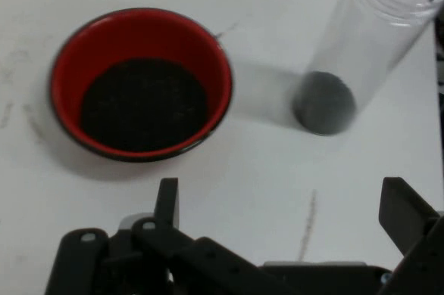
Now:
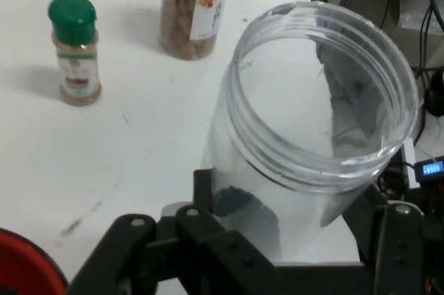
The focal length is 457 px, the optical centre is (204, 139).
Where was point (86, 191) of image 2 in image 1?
[224, 15]
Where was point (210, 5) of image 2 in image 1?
out of view
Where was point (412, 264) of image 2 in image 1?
on the gripper
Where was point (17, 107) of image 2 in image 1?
out of view
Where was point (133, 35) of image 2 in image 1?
out of view
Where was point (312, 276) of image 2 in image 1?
on the gripper
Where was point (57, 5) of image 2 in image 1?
out of view
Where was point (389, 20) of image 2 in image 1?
out of view
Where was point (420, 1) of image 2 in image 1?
out of view
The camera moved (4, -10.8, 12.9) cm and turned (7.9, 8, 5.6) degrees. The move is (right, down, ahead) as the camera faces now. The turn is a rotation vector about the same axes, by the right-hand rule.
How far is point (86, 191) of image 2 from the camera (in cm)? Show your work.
In image 1: (224, 15)
Lens distortion: small
With the camera's turn undone = (224, 15) rotated by (-7.9, -8, -5.6) degrees = (151, 82)
Disparity in y = 82 − 191 = -109 px
Pixels from centre = 82 − 139 = -57 px
Depth = (focal length × move down − pixels from centre × move ahead) / disparity = (457 × (-10.8) − (-57) × 12.9) / (-109) = (-4935.6 − (-735.3)) / (-109) = -4200.3 / (-109) = 38.5 cm
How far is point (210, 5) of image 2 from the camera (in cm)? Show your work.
In image 1: out of view, so can't triangulate
Depth by eye ≈ 43.2 cm
